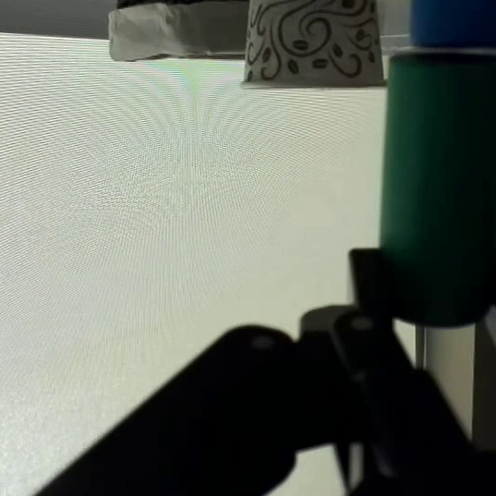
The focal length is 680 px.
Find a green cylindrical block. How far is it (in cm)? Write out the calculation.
Location: (451, 88)
Edge pixels: (430, 324), (455, 54)
Apparent span = sqrt((455 - 430)^2 + (324 - 54)^2) = 271 px
Real span: about 5.8 cm
Distance = focal length * real span / apparent span = 680 * 5.8 / 271 = 14.6 cm
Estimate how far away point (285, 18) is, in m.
0.36
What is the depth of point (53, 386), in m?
0.73
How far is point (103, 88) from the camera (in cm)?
72.3
